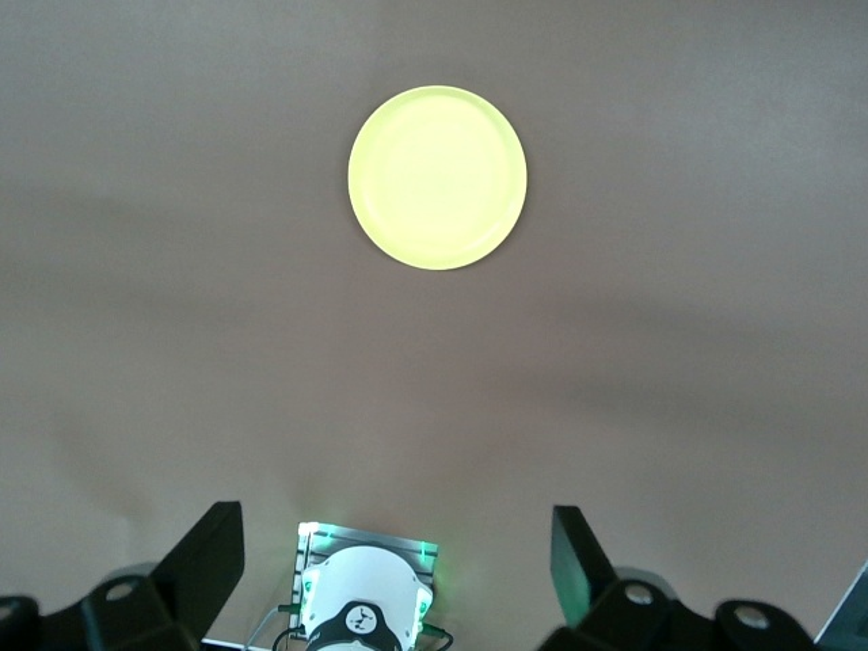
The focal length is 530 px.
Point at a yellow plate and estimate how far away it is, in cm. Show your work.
Location: (438, 168)
Opposite edges: (437, 86), (437, 269)
Size in the image = 269 - 86 = 183 px
True size ≈ 18.5 cm
Depth = focal length × true size / size in the image = 530 × 18.5 / 183 = 53.6 cm
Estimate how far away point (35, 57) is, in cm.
53.1
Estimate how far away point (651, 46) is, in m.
0.51
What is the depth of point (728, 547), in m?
0.70
